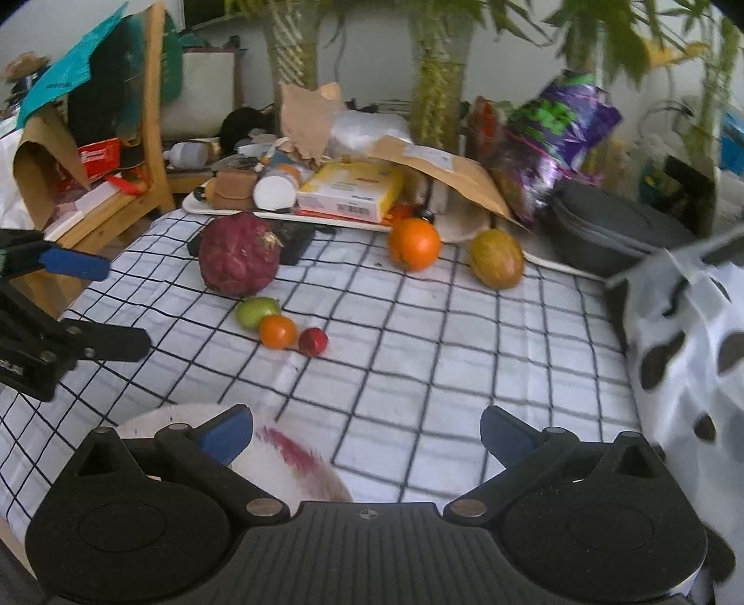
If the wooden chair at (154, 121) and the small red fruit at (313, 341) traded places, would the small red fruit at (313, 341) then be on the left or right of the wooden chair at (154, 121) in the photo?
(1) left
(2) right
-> 1
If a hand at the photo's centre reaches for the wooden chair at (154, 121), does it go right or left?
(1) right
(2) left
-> 2
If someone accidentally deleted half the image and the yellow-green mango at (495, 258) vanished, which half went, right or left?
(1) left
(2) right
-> 2
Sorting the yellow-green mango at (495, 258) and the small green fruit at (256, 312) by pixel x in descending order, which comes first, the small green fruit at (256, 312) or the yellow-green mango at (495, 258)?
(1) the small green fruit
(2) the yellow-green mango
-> 2
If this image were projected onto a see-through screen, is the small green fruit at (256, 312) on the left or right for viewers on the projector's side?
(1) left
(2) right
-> 1
